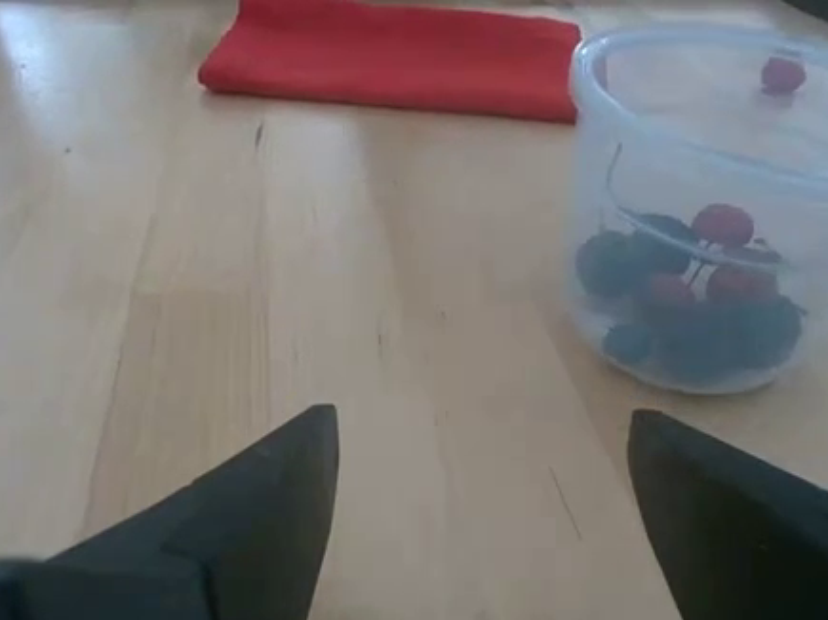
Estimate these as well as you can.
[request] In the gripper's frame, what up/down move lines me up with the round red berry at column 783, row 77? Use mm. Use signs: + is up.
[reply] 68
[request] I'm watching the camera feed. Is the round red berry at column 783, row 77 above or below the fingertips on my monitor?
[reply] above
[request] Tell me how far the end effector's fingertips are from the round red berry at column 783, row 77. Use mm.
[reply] 181
